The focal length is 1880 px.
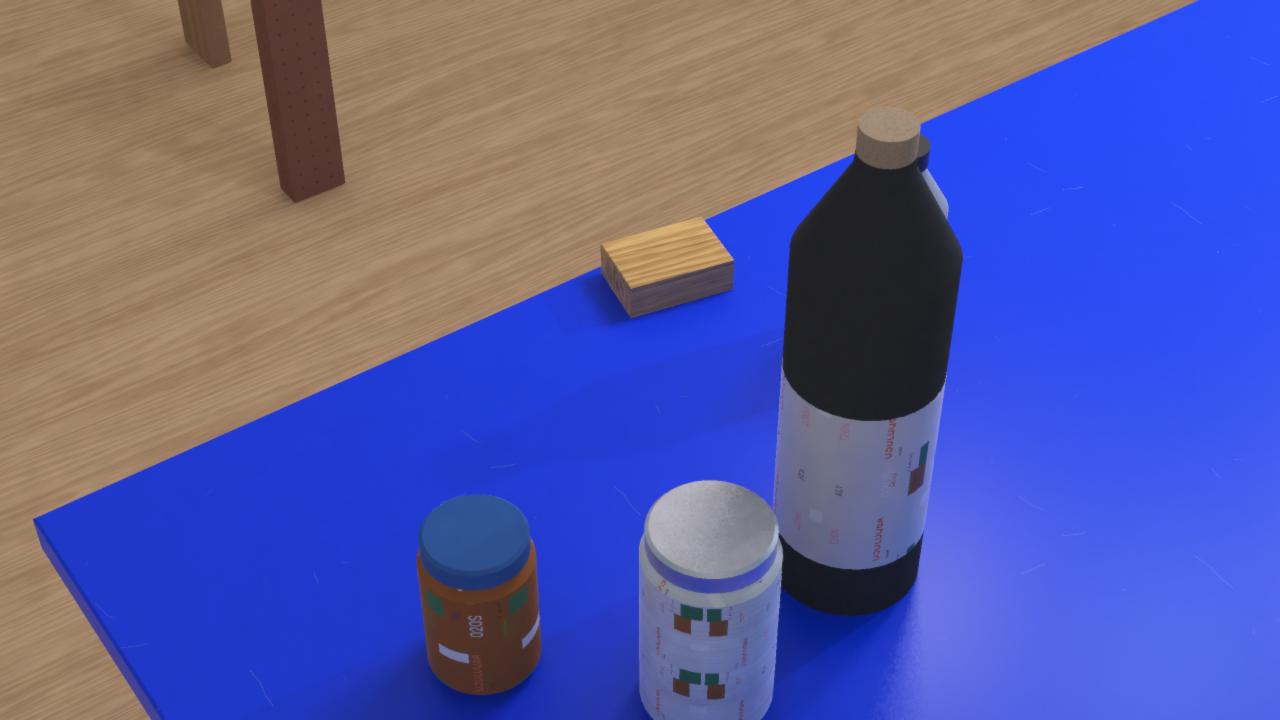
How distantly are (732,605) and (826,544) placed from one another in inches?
4.91

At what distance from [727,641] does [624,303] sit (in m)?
0.377

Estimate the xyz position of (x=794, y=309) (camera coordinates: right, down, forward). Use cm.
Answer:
(7.9, -2.6, 96.3)

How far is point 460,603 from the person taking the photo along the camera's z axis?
98.1cm

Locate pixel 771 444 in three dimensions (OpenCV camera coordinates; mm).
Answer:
(83, 53, 1185)

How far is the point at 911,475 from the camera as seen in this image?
1.016 metres

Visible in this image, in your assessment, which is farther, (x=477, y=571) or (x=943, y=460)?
(x=943, y=460)

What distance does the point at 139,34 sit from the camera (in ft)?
9.084

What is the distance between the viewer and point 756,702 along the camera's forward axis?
1003mm

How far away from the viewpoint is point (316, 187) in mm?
2464

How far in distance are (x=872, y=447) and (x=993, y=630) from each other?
15.8 cm

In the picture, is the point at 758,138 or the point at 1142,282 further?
the point at 758,138

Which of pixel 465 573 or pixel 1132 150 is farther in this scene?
pixel 1132 150

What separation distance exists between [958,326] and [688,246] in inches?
7.53

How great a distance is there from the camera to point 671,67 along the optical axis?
2.700 metres

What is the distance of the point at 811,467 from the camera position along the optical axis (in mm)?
1014

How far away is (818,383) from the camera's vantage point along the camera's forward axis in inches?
38.29
